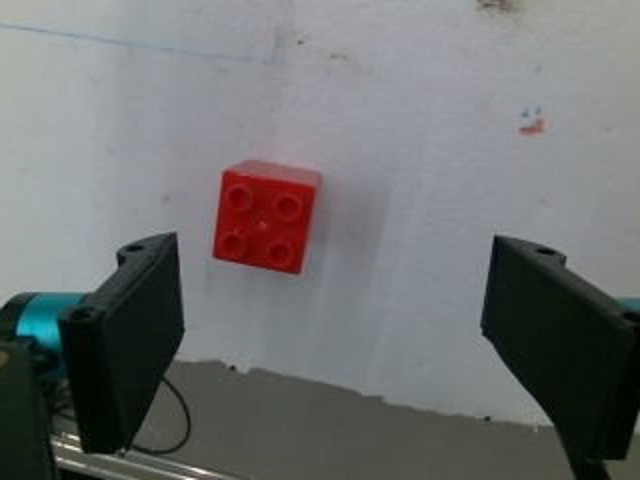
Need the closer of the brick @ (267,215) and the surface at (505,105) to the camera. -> the brick @ (267,215)
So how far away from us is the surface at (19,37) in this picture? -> 17.0 centimeters
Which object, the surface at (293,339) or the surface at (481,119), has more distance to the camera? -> the surface at (293,339)
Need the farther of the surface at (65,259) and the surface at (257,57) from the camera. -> the surface at (65,259)
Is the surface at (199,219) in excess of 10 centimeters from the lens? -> yep
